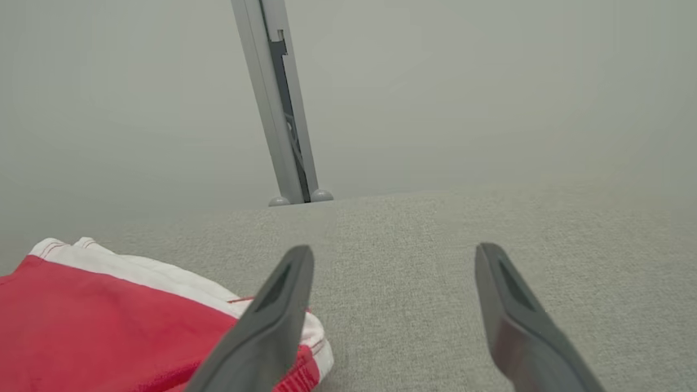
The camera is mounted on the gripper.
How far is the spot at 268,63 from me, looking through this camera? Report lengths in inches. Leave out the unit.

25.2

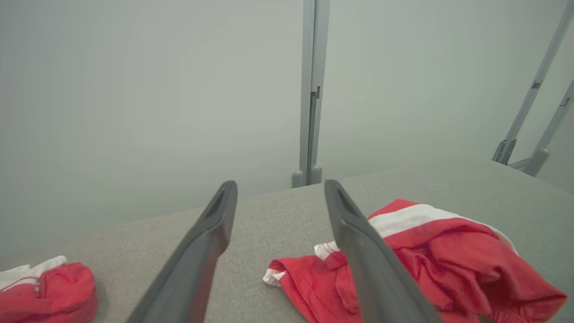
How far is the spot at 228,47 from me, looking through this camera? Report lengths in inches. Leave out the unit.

20.5

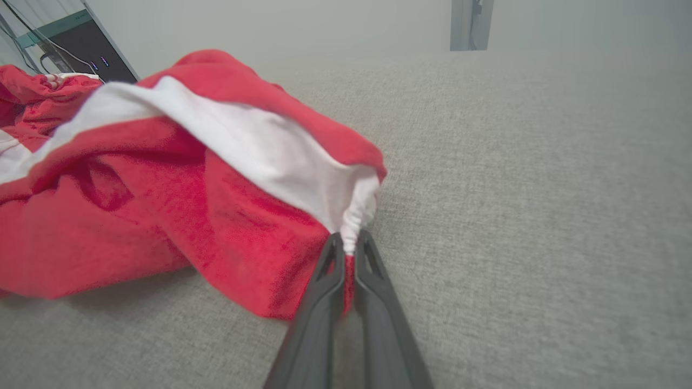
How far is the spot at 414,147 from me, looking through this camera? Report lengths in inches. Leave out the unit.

5.7

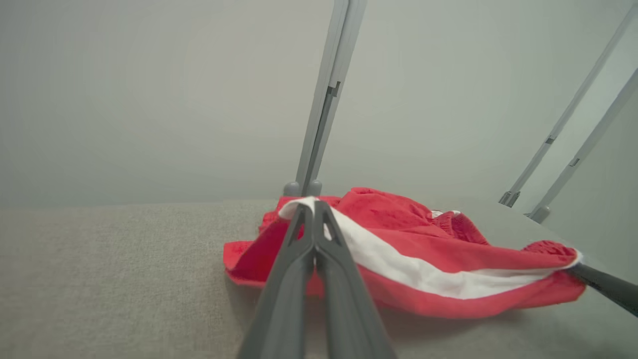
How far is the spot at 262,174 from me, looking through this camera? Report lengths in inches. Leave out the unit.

24.2

